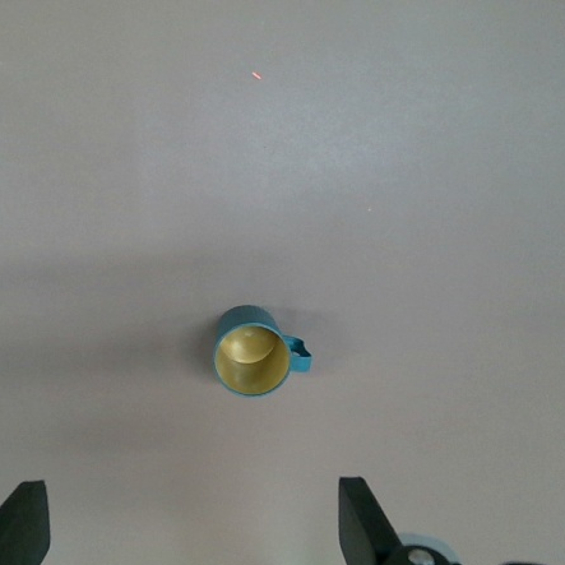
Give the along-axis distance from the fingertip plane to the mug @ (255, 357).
42.8cm

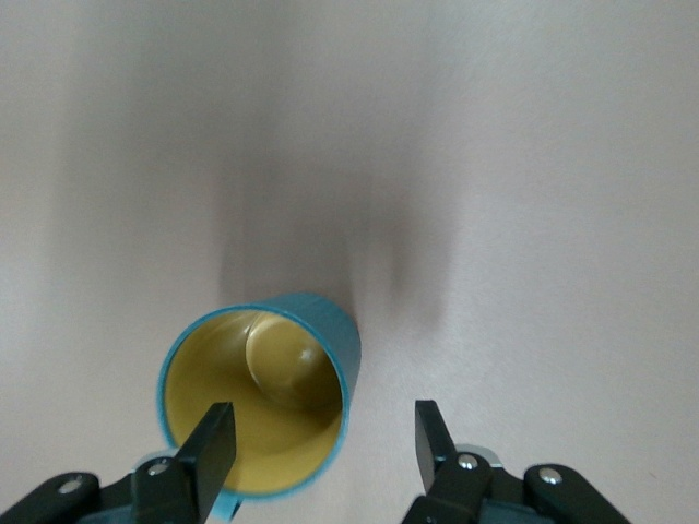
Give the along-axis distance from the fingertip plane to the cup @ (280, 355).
8.6cm

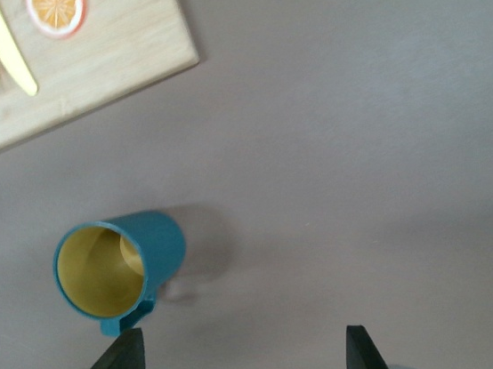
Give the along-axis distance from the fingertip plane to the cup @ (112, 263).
19.1cm

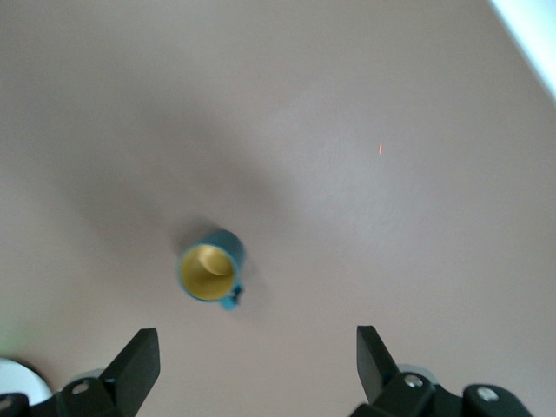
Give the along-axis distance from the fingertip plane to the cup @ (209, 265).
36.0cm

